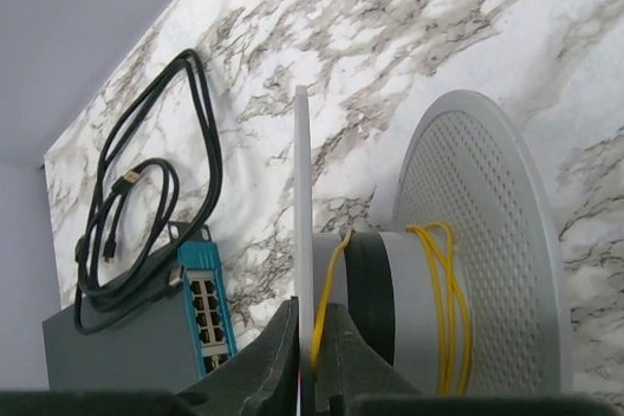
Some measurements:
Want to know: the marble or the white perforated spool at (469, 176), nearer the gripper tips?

the white perforated spool

